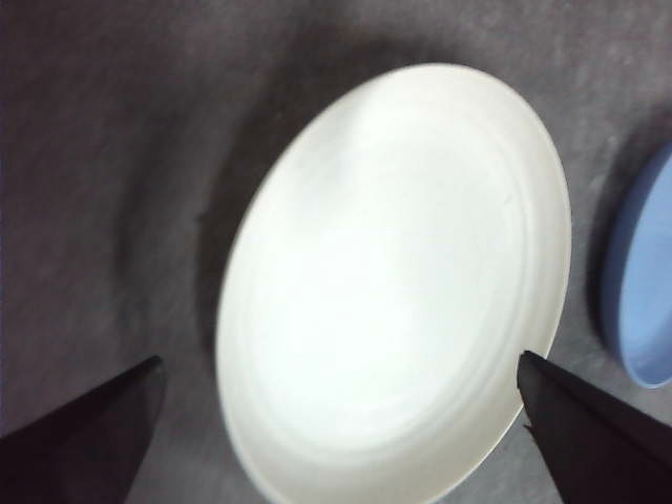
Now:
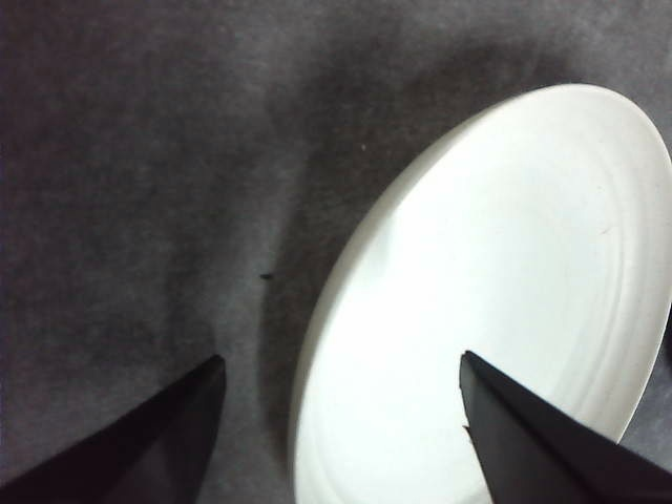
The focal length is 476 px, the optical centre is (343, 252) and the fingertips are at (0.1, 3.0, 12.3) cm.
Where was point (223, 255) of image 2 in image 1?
[162, 197]
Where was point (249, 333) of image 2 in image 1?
[186, 265]
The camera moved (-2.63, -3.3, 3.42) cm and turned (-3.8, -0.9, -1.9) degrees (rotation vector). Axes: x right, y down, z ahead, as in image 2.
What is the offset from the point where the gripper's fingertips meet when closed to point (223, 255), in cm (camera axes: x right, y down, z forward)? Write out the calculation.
In image 1: (162, 197)
Lens distortion: small
Corrected for the turn = (162, 197) rotated by (3.8, 0.9, 1.9) degrees = (171, 159)
Shift in y = 159 - 255 = -96 px
Pixels from centre = 159 - 252 = -93 px
Depth = (focal length * move down - pixels from centre * move ahead) / shift = (476 * (-3.3) - (-93) * 3.42) / (-96) = (-1570.8 - (-318.06)) / (-96) = -1252.74 / (-96) = 13.0 cm
Right of the camera = (x - centre x) * depth / focal length = (223 - 343) * 13.0 / 476 = -3.3 cm
Down from the camera = (y - centre y) * depth / focal length = (255 - 252) * 13.0 / 476 = 0.1 cm
Offset = (right, down, depth) - fingertips = (-3.3, 0.1, 13.0) - (0.1, 3.0, 12.3) = (-3.4, -2.9, 0.7) cm
Between the fingers? no
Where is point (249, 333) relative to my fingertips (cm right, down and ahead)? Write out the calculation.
In image 1: (186, 265)
Lens distortion: small
Corrected for the turn = (186, 265) rotated by (3.8, 0.9, 1.9) degrees = (194, 228)
Shift in y = 228 - 333 = -105 px
Pixels from centre = 228 - 252 = -24 px
Depth = (focal length * move down - pixels from centre * move ahead) / shift = (476 * (-3.3) - (-24) * 3.42) / (-105) = (-1570.8 - (-82.08)) / (-105) = -1488.72 / (-105) = 14.2 cm
Right of the camera = (x - centre x) * depth / focal length = (249 - 343) * 14.2 / 476 = -2.8 cm
Down from the camera = (y - centre y) * depth / focal length = (333 - 252) * 14.2 / 476 = 2.4 cm
Offset = (right, down, depth) - fingertips = (-2.8, 2.4, 14.2) - (0.1, 3.0, 12.3) = (-2.9, -0.6, 1.9) cm
Between the fingers? no
